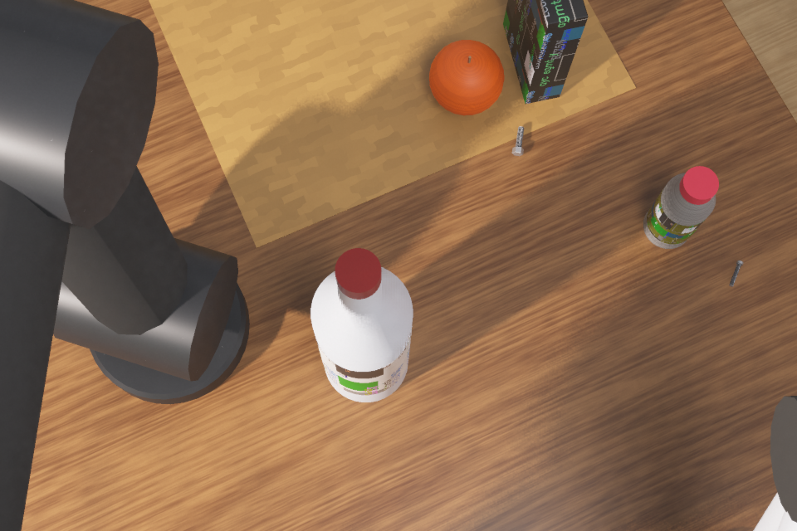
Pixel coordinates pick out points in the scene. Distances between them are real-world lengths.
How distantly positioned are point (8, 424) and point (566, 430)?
0.57 meters

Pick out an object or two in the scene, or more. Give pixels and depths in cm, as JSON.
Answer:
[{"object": "bolt", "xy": [519, 143], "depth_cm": 105.3}, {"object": "bottle", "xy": [682, 207], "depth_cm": 94.7}]

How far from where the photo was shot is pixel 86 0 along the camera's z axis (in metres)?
1.10

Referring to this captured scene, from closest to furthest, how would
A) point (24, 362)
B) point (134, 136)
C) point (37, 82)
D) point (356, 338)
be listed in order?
point (37, 82)
point (24, 362)
point (134, 136)
point (356, 338)

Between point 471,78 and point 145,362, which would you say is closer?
point 145,362

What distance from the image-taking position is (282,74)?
1.08m

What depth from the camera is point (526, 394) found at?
995 mm

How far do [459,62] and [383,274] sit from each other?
0.29 meters

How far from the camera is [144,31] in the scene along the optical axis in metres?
0.55

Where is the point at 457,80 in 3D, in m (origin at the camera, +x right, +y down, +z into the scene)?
(0.053, -0.169, 1.012)

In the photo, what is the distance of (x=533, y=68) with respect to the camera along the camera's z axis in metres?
1.00

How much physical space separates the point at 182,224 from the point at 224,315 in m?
0.14

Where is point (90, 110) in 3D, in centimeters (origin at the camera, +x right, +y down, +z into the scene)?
(-14.3, -7.2, 51.4)

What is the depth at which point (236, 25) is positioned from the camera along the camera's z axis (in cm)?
109.2

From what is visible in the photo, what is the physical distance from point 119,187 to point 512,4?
1.816ft

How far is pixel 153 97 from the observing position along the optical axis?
0.59 meters

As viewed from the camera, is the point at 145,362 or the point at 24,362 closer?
the point at 24,362

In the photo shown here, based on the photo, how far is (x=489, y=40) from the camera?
109.0cm
